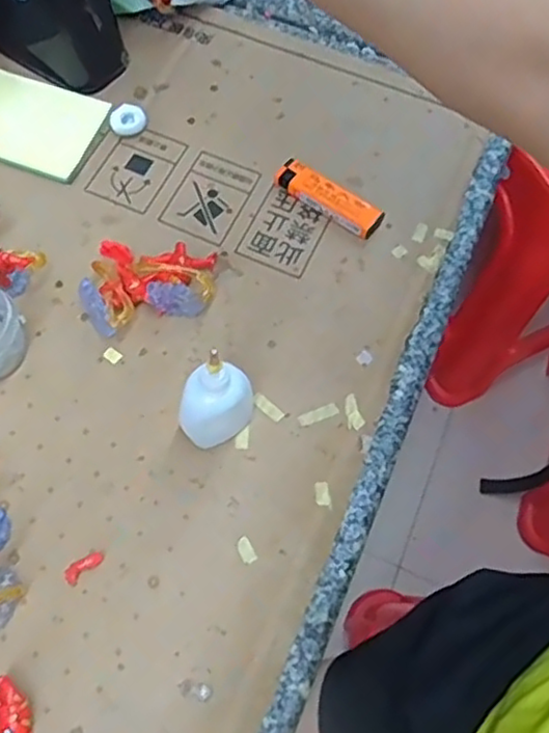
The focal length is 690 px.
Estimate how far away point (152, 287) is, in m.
0.429
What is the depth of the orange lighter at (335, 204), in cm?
47.9
